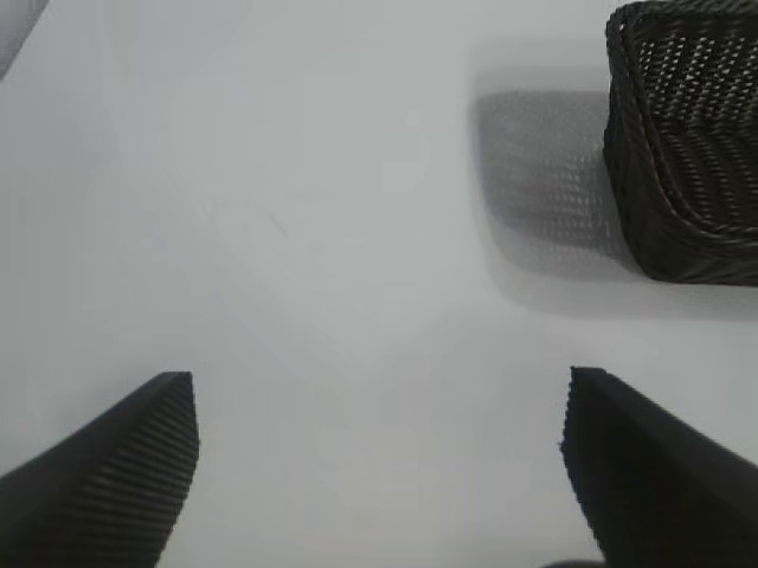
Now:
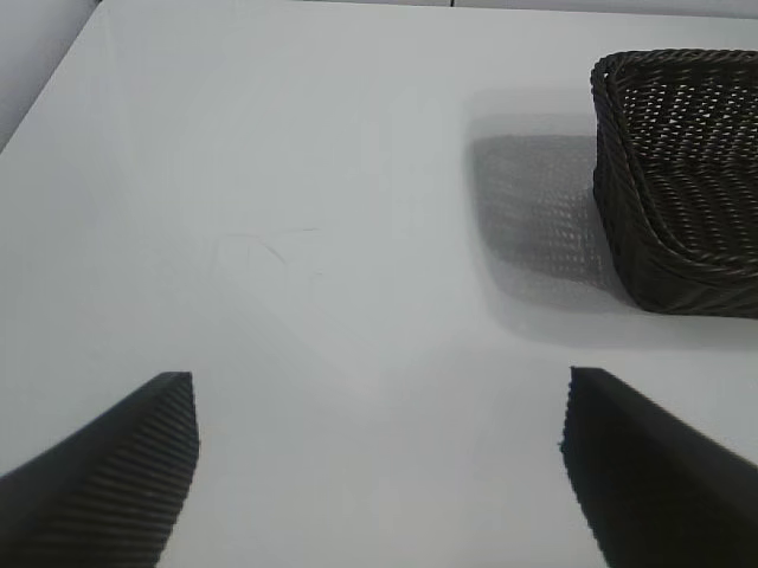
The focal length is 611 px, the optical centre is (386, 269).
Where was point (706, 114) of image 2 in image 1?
[725, 69]
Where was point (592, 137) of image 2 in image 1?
[604, 94]
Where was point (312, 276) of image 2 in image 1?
[309, 242]
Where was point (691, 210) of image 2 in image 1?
[704, 172]
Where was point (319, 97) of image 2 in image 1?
[315, 49]
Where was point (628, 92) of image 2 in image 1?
[644, 46]
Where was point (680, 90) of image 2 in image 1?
[700, 43]
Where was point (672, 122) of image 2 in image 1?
[689, 78]
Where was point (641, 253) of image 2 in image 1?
[652, 222]
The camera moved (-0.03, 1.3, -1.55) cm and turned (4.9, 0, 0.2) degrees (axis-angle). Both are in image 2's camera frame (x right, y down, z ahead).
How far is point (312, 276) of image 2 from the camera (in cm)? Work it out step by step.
Same point in image 1: (309, 242)
Lens distortion: small
Corrected for the turn = (309, 242) rotated by (-4.9, 0, -0.2) degrees = (309, 295)
Parallax in y = 295 - 276 = 19 px
Pixels from centre = 295 - 269 = 26 px
Depth = (focal length * move down - pixels from centre * move ahead) / parallax = (611 * 1.3 - 26 * (-1.55)) / 19 = (794.3 - (-40.3)) / 19 = 834.6 / 19 = 43.9 cm
